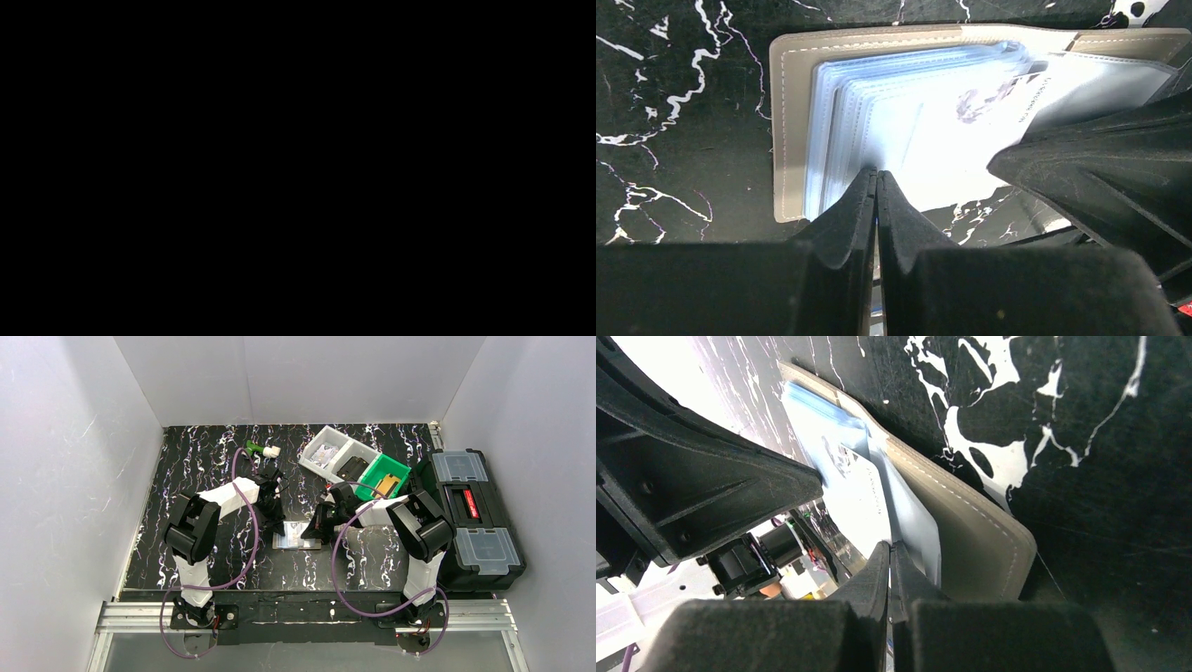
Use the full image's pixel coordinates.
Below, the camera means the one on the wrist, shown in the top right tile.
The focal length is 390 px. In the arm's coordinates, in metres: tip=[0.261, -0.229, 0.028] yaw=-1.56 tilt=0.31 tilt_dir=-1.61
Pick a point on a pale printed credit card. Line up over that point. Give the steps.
Pale printed credit card: pixel (1010, 102)
Where the gripper would land: (864, 146)
Offset right in the picture ~ 0.054 m
Offset up in the picture ~ 0.020 m
Picture right, in the arm's axes = (cos(yaw), sin(yaw)) = (cos(-1.56), sin(-1.56)) = (0.011, -1.000)
Picture up, in the arm's axes = (-sin(yaw), cos(yaw)) = (1.000, 0.011)
Move = offset right * picture right + offset up * picture up = 0.054 * (0.011, -1.000) + 0.020 * (1.000, 0.011) = (0.021, -0.054) m
Target = tip + move = (0.261, -0.229) + (0.021, -0.054) = (0.282, -0.283) m
Length of the move = sqrt(0.021**2 + (-0.054)**2) = 0.058 m
Already lined up (within 0.02 m)? 0.058 >= 0.02, so no
